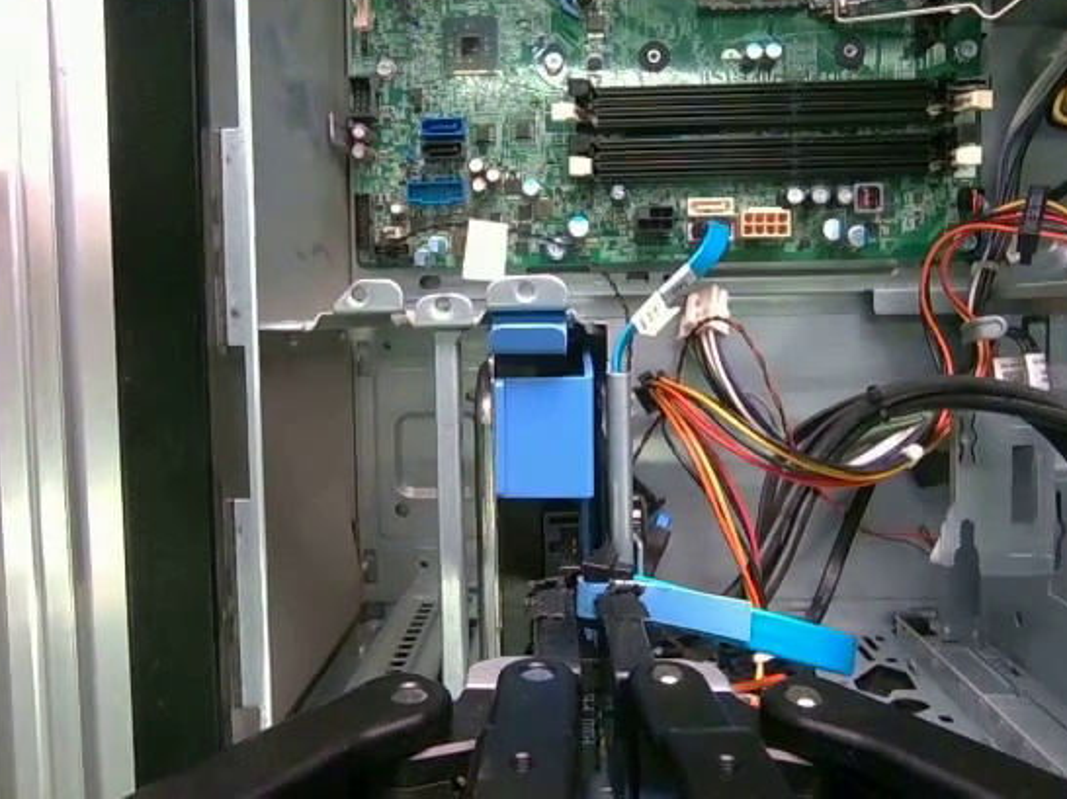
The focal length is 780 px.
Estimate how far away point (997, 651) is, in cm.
29.4
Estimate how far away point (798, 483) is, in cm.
24.8
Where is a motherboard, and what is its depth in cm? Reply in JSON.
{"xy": [602, 57], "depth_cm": 30.4}
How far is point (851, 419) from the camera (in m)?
0.263
